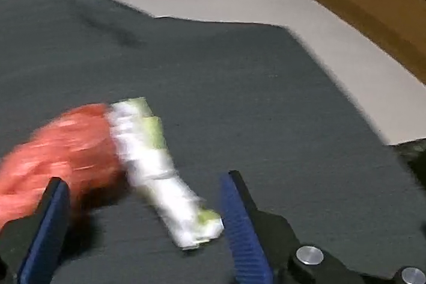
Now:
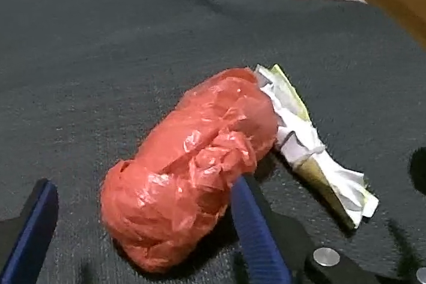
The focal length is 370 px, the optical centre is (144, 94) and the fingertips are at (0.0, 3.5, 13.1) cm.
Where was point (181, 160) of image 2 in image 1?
[20, 185]
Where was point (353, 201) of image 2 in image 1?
[189, 223]
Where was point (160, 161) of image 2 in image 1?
[0, 186]
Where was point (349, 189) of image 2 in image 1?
[189, 212]
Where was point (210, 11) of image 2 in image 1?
[117, 43]
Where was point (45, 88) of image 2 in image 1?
out of view
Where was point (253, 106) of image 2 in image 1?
[96, 138]
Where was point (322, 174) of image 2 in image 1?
[158, 199]
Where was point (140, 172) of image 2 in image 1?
out of view
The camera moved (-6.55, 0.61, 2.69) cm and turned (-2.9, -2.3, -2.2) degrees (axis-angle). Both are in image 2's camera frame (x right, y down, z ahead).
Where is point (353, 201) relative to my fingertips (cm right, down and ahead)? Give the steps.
Match in image 1: (189, 223)
Lens distortion: too large to triangulate
Depth ≈ 13.4 cm
Right of the camera ≈ 8.9 cm
Down from the camera ≈ 4.5 cm
From the fingertips = (right, down, depth) - fingertips = (8.9, 4.5, 13.4) - (0.0, 3.5, 13.1) = (8.9, 1.0, 0.3) cm
Between the fingers? no
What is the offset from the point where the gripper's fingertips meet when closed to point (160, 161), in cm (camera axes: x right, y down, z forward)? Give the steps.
Match in image 1: (0, 186)
Lens distortion: too large to triangulate
Depth ≈ 13.5 cm
Right of the camera = (x - centre x) * depth / focal length = (160 - 144) * 13.5 / 370 = 0.6 cm
Down from the camera = (y - centre y) * depth / focal length = (161 - 94) * 13.5 / 370 = 2.4 cm
From the fingertips = (right, down, depth) - fingertips = (0.6, 2.4, 13.5) - (0.0, 3.5, 13.1) = (0.6, -1.1, 0.4) cm
Between the fingers? maybe
